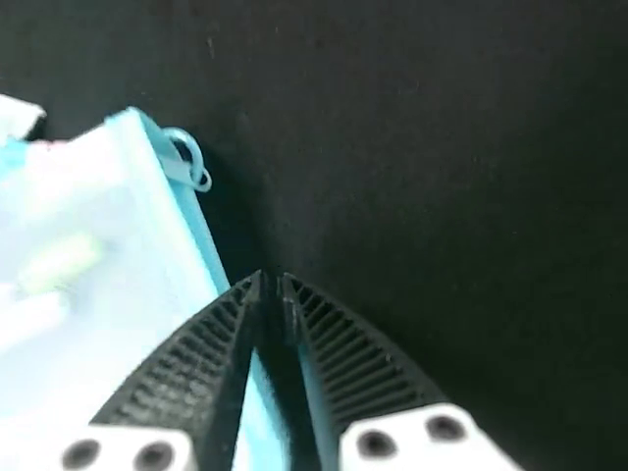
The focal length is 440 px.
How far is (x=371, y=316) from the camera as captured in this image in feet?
0.515

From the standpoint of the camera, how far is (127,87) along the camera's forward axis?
185 millimetres

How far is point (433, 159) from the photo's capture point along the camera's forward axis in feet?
0.525

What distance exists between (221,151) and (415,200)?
78 millimetres

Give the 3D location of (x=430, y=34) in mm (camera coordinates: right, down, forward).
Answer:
(42, -77, 170)

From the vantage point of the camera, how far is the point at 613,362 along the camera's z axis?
0.142 meters

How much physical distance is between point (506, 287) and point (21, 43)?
0.224m

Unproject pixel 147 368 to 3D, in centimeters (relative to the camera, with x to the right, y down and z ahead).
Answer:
(-3.8, 2.9, 9.8)

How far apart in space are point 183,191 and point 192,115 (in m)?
0.037

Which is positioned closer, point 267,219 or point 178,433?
point 178,433

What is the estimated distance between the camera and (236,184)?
172 millimetres

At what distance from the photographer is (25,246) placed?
17.4 cm

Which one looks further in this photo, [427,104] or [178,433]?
[427,104]

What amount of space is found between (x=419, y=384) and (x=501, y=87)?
11.6 cm

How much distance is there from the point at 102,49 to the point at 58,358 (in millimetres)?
129

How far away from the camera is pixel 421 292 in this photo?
15.5cm

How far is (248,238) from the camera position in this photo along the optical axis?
168mm

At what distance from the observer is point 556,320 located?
0.146 metres

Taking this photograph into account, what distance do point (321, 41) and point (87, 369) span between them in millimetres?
159

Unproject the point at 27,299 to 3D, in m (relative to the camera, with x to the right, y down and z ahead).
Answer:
(-0.116, 0.025, 0.175)
